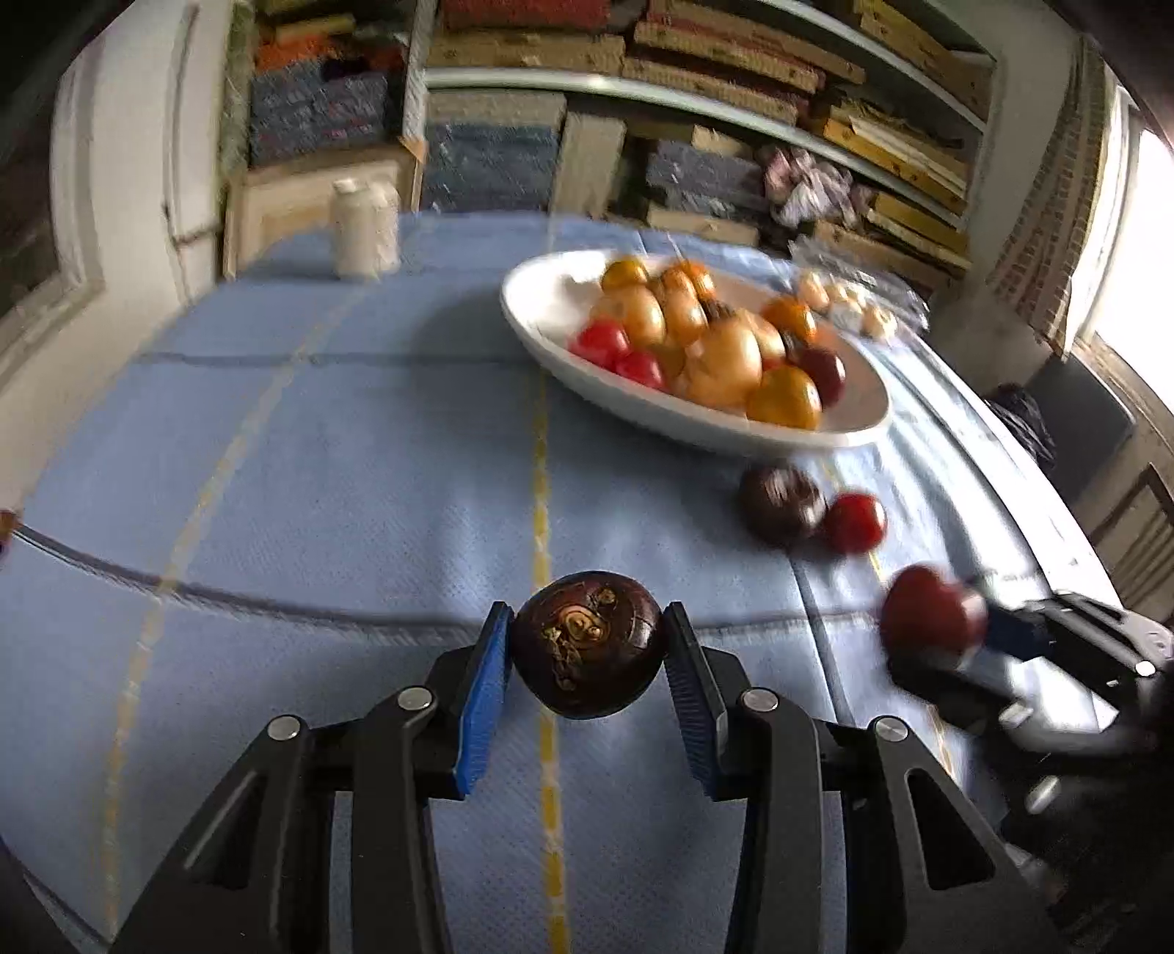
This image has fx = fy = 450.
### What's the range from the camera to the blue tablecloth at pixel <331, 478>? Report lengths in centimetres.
17.2

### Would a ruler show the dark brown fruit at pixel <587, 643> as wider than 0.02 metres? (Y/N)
Y

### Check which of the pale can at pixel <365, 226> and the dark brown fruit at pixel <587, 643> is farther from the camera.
pale can

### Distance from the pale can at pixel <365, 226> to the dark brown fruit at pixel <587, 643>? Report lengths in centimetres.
37.4

